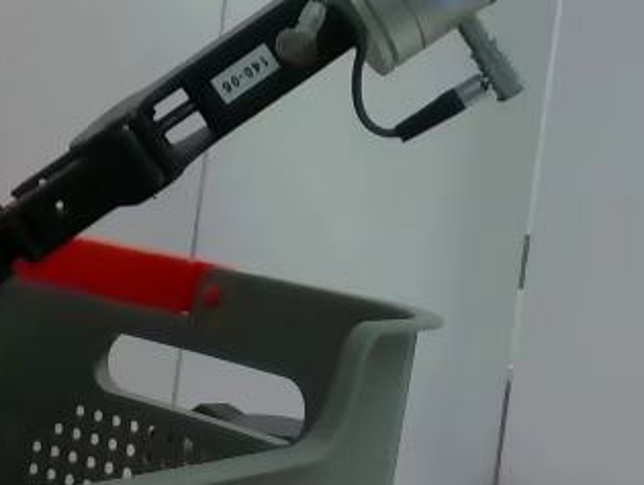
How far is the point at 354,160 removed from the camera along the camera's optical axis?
0.804 meters

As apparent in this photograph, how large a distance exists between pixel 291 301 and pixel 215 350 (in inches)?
1.78

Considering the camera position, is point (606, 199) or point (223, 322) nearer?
point (223, 322)

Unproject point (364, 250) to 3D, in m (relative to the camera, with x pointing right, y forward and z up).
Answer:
(0.028, 0.827, -0.005)

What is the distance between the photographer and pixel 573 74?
3.243 feet

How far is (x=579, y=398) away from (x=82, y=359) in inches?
20.86

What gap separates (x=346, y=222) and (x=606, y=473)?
12.39 inches

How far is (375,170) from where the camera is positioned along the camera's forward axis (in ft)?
2.705

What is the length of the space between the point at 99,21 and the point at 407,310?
0.259m

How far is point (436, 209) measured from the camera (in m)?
0.891

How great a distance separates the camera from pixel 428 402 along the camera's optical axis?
919mm

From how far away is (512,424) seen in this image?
39.83 inches

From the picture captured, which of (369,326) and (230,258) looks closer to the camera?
(369,326)

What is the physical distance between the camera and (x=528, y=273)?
100.6 centimetres

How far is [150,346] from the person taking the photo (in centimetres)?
68.3

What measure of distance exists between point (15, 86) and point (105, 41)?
2.36 inches

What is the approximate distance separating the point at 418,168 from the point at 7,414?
391 mm

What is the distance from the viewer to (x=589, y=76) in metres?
0.982

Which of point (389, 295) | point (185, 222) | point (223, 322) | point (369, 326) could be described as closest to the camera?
point (369, 326)

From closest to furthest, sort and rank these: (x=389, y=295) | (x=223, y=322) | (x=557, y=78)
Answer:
(x=223, y=322) < (x=389, y=295) < (x=557, y=78)

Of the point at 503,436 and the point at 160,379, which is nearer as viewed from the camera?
the point at 160,379

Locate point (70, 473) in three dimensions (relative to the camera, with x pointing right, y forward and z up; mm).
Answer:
(-109, 543, -100)

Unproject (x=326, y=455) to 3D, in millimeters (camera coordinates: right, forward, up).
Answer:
(1, 369, -62)
